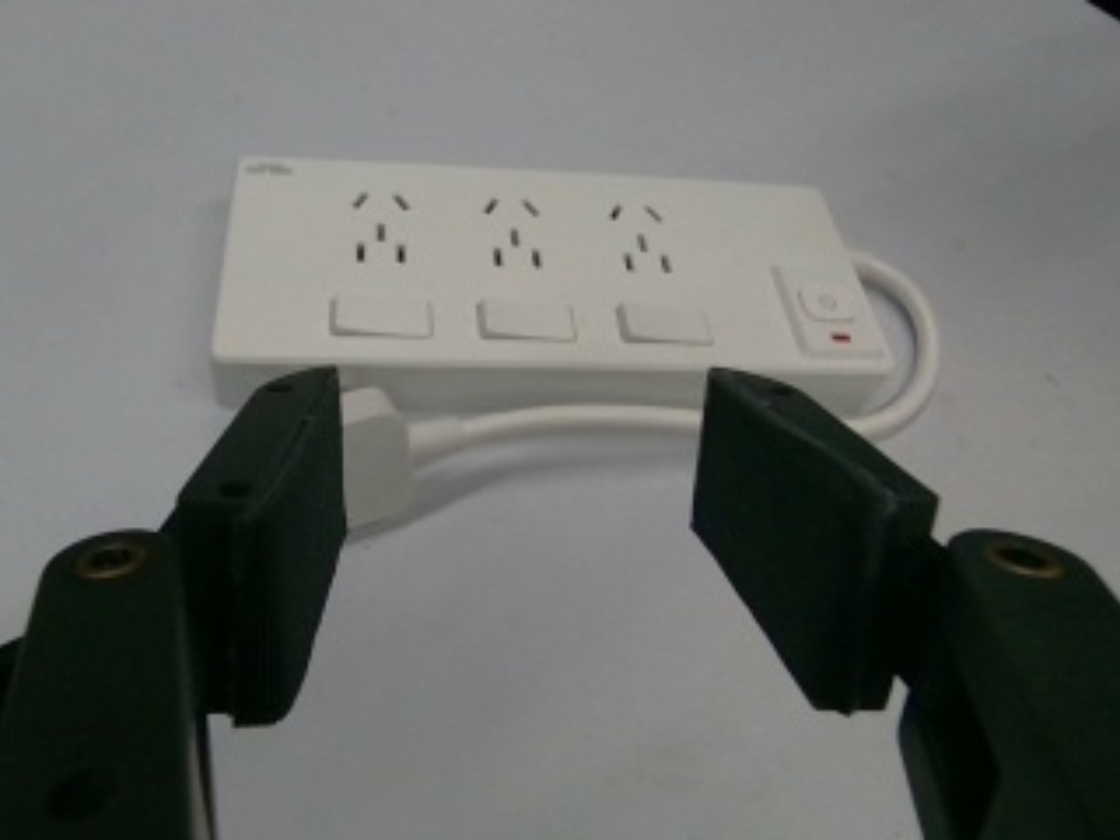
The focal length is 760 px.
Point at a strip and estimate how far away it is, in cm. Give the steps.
Location: (526, 274)
Edges: (221, 278), (868, 310)
Apparent size = √((868 − 221)² + (310 − 278)²) = 648 px
Real size ≈ 20.4 cm
Depth = focal length × real size ÷ apparent size = 760 × 20.4 ÷ 648 = 23.9 cm
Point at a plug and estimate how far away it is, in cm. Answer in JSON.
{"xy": [372, 460], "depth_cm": 19.7}
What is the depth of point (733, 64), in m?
0.36
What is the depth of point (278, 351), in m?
0.21
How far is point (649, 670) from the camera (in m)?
0.20
